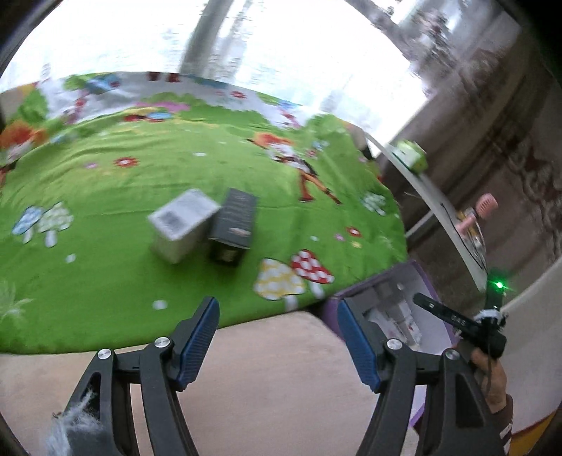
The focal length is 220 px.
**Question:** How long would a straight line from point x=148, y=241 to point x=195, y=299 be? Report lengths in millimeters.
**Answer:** 82 mm

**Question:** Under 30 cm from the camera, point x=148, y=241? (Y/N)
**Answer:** Y

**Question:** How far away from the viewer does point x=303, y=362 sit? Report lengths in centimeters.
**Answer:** 15.1 cm

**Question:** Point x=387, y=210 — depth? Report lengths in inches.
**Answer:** 18.1 in

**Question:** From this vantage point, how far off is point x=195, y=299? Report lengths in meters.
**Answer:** 0.192 m

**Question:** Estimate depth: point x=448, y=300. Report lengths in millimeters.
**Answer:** 1211 mm

